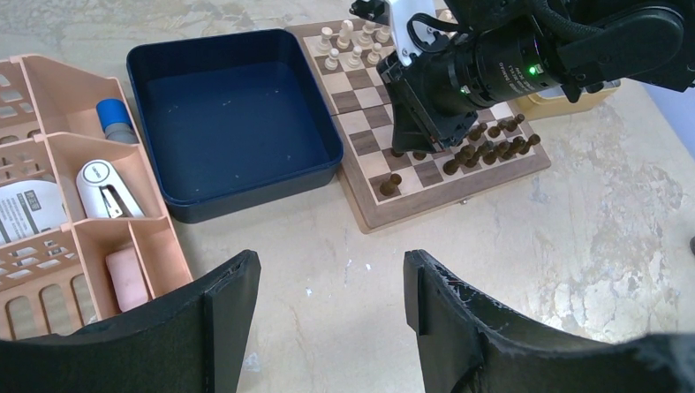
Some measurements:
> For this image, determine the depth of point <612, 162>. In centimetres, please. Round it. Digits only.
58
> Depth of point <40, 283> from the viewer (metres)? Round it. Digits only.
0.34
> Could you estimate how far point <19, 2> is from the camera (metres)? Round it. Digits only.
0.44
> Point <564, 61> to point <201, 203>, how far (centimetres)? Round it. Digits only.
31
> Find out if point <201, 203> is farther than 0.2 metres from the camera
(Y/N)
Y.
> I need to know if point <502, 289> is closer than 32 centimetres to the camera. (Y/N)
N.
